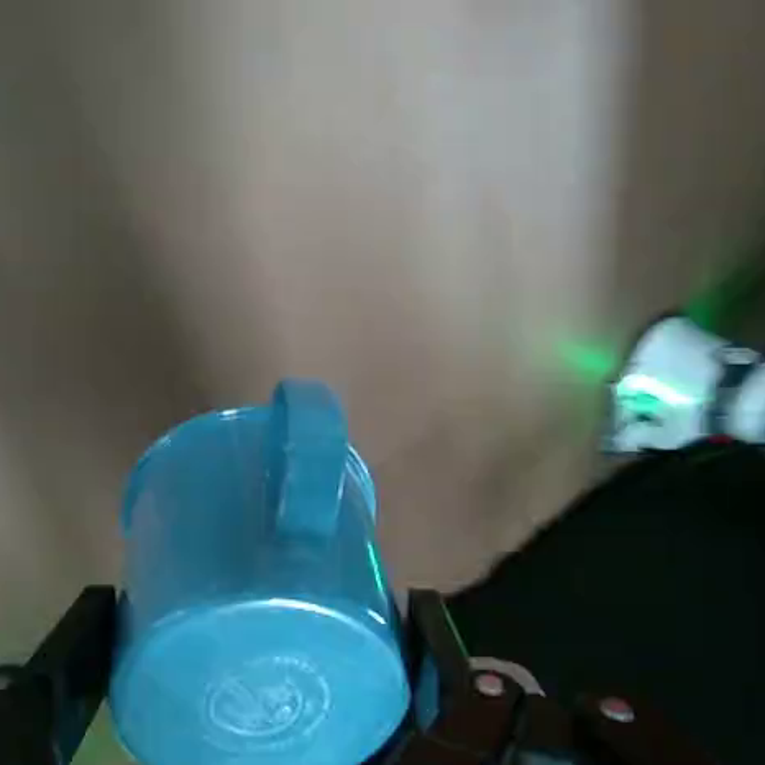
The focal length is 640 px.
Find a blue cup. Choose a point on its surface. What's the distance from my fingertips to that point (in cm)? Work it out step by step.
Where the fingertips would meet: pixel (264, 609), depth ≈ 15.6 cm
Blue cup: pixel (260, 668), depth ≈ 12.6 cm
Forward = object depth - fingertip depth = 12.6 - 15.6 = -3.0 cm
Right of the fingertips ≈ 0.1 cm
Down from the fingertips ≈ 0.2 cm
Straight-line distance = sqrt(forward^2 + right^2 + down^2) = sqrt((-3.0)^2 + 0.1^2 + 0.2^2) = 3.0 cm
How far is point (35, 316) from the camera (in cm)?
44.8
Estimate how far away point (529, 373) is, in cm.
80.7
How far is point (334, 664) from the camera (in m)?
0.13
